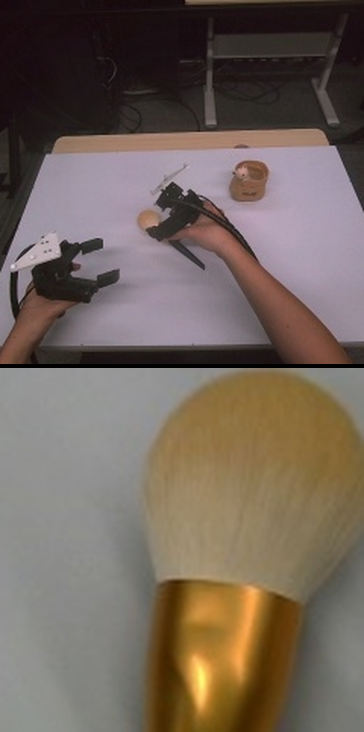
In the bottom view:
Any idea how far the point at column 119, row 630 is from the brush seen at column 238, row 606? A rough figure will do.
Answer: 3 cm
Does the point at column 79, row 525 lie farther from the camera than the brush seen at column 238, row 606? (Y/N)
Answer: Y
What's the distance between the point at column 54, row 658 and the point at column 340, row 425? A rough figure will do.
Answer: 8 cm
